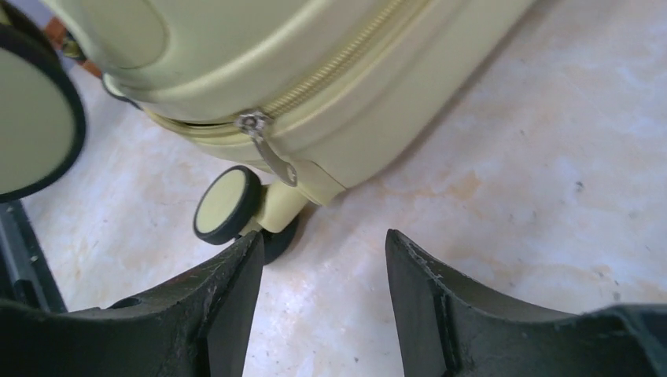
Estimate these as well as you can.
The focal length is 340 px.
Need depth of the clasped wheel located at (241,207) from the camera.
Its depth is about 20.1 cm.

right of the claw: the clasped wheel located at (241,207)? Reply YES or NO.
NO

